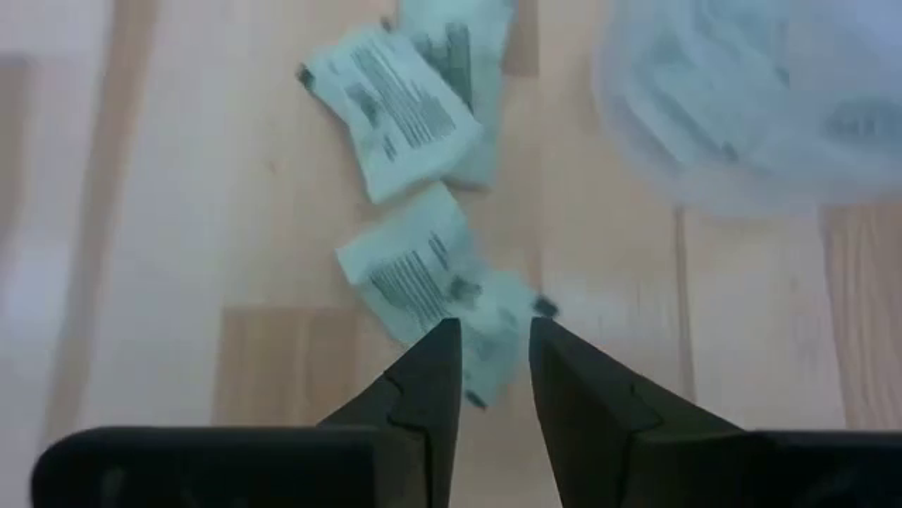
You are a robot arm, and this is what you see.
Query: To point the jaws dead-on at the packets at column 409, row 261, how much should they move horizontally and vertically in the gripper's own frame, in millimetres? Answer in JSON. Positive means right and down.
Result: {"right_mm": -23, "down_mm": -10}
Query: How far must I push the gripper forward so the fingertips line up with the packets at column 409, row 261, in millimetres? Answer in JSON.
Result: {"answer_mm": 20}
